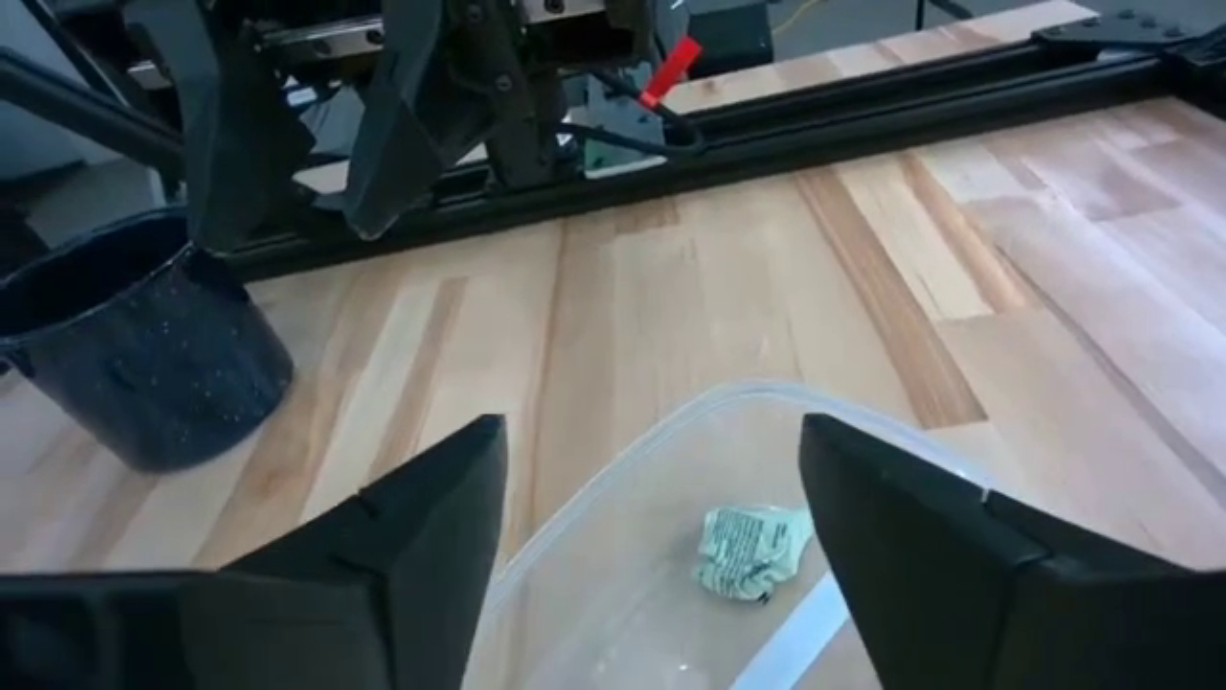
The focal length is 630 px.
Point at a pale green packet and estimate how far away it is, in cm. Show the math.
Pixel: (755, 537)
Endpoints: (699, 546), (800, 558)
Size in the image = √((800 - 699)² + (558 - 546)²) = 102 px
True size ≈ 3.1 cm
Distance from the camera = focal length × true size / size in the image = 630 × 3.1 / 102 = 19.1 cm
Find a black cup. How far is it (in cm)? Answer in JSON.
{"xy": [138, 336], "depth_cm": 25.0}
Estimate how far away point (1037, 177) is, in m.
0.311
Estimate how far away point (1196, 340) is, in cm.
21.8
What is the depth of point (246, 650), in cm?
3.9
